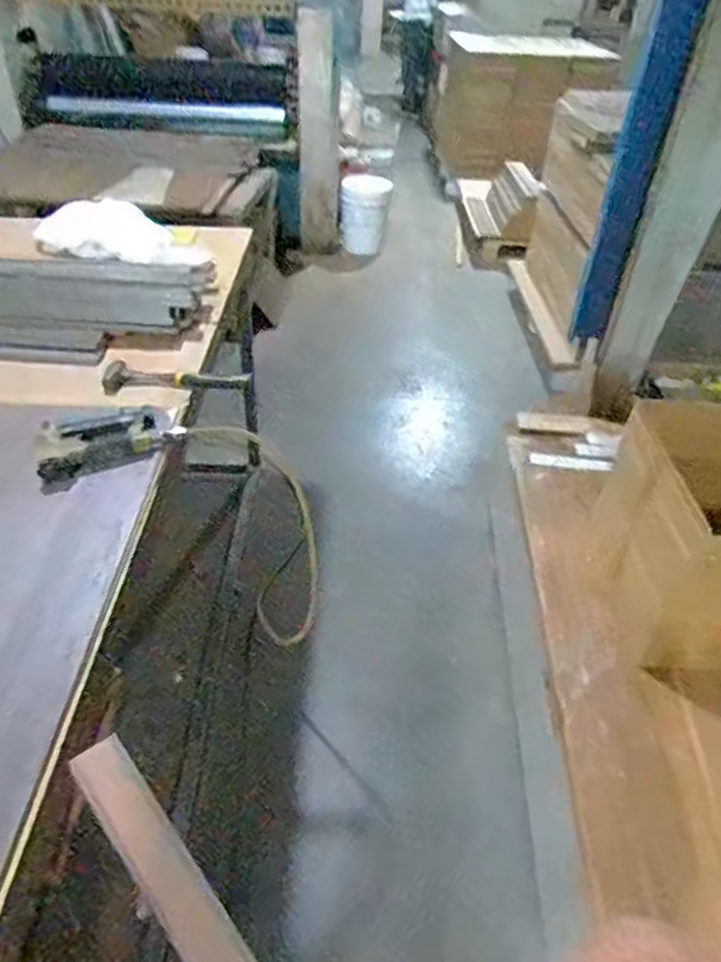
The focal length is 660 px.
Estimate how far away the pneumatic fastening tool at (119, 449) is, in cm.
107.3
